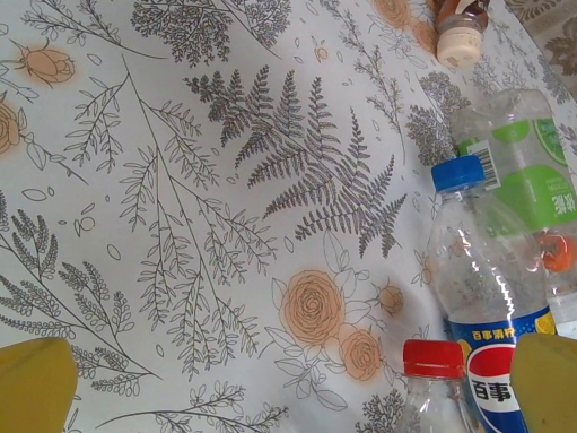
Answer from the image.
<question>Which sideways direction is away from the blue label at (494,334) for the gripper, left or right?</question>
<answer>left</answer>
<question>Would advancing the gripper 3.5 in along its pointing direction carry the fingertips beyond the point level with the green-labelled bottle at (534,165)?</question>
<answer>no</answer>
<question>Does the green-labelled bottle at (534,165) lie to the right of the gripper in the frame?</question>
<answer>yes</answer>
